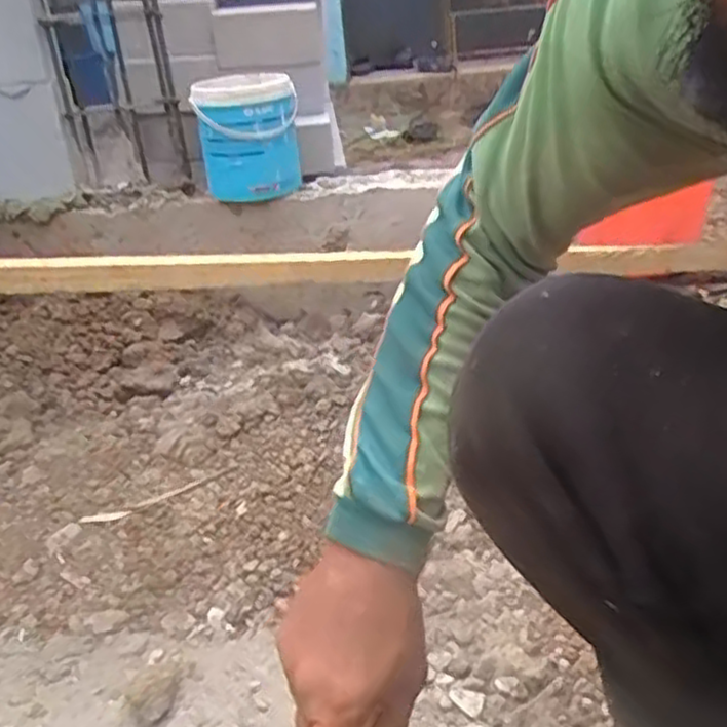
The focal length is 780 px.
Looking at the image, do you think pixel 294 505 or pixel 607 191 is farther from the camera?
pixel 294 505

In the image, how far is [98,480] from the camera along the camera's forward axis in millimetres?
965

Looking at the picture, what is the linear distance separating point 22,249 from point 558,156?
4.134 ft

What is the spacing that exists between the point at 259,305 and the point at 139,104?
1.480 feet

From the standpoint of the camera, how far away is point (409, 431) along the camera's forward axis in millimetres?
487

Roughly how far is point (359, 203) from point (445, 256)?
97.9cm

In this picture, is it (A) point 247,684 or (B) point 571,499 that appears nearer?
(B) point 571,499

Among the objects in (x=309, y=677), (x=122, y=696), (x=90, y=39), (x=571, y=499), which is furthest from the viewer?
(x=90, y=39)

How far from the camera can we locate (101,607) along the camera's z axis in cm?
82.2

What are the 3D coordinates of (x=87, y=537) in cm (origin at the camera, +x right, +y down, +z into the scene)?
(-31.5, 19.9, 88.9)

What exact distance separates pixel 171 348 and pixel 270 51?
68.6 centimetres

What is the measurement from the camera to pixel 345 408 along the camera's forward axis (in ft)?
3.430

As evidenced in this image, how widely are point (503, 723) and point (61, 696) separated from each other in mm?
404

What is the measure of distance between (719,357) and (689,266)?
85.4 cm

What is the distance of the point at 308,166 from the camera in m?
1.499

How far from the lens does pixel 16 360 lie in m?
1.215

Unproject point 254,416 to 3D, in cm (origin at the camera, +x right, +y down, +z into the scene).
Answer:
(-14.4, 7.0, 102.6)

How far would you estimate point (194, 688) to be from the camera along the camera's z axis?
0.719m

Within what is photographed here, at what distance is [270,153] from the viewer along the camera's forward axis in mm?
1388

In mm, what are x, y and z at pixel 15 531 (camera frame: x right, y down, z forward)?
(-401, 194, 898)

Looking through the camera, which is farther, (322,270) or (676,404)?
(322,270)

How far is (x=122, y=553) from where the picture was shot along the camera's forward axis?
87.0 centimetres

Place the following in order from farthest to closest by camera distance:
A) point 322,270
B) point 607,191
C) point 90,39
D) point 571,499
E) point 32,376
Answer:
point 90,39
point 32,376
point 322,270
point 607,191
point 571,499
